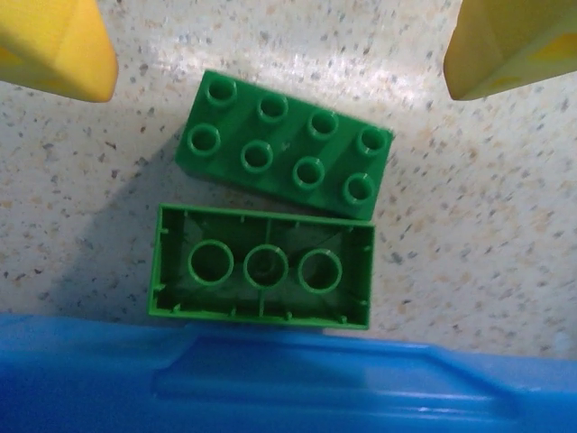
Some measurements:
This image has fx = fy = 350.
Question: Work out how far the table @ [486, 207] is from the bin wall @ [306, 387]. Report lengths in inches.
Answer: 4.1

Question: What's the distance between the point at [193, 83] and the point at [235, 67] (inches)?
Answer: 0.7

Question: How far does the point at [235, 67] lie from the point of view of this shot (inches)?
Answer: 5.1

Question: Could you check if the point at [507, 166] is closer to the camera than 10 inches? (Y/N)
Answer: Y

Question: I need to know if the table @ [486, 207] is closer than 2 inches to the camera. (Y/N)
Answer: N

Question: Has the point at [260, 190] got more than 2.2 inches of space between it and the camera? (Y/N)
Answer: Y

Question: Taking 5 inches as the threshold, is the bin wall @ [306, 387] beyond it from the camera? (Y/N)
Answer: N

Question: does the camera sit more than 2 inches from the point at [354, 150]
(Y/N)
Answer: Y

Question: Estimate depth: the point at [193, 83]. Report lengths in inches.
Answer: 5.0

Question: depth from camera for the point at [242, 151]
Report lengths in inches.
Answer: 4.1

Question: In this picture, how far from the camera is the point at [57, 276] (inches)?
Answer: 4.6

